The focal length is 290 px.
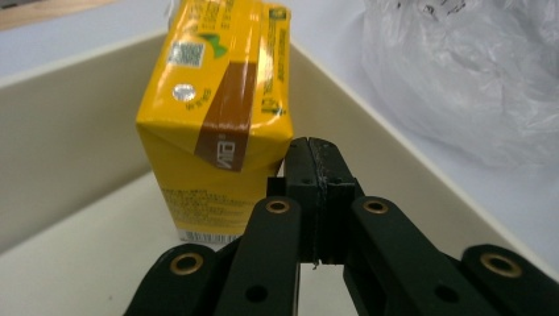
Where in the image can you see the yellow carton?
(218, 99)

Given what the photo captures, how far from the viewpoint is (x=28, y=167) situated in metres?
0.12

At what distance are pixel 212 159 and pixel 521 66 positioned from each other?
0.37 meters

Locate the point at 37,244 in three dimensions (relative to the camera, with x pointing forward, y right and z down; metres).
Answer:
(0.150, -0.127, 0.046)

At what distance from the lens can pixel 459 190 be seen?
113 millimetres

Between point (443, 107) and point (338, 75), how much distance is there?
0.09 m

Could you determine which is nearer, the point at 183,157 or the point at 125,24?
the point at 183,157

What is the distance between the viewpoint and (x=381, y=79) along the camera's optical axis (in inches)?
8.72

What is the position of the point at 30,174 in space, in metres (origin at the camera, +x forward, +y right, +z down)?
(0.127, -0.111, 0.008)

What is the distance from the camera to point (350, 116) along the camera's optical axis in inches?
5.25

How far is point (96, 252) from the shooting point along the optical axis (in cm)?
15.3

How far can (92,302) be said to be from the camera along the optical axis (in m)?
0.14

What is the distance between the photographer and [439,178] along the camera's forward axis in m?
0.11

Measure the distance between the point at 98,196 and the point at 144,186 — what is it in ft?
0.08

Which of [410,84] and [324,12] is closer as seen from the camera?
[410,84]

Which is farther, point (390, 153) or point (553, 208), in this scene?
point (553, 208)

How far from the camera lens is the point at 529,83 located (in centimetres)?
29.7

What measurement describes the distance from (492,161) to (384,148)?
0.15m
